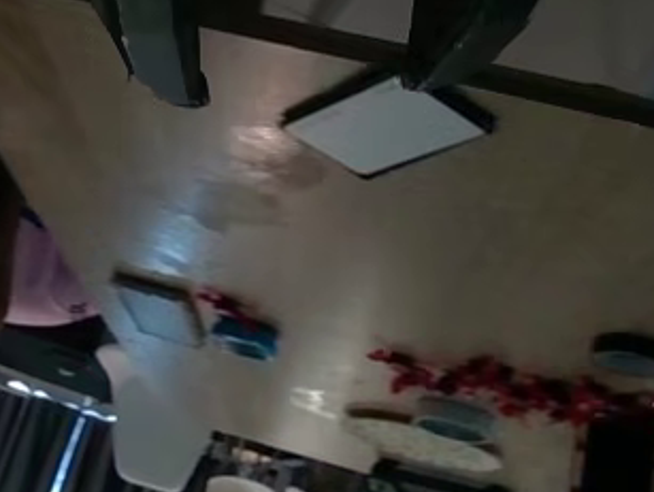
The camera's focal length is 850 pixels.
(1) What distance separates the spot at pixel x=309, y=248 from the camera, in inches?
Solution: About 22.6 in
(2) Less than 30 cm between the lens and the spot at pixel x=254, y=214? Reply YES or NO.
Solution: NO
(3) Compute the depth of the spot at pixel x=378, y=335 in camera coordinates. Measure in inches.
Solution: About 28.3 in
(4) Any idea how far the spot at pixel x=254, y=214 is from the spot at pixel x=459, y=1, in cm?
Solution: About 45.6 cm
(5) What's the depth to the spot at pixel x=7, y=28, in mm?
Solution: About 393 mm
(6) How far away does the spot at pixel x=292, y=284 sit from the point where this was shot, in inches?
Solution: About 25.7 in
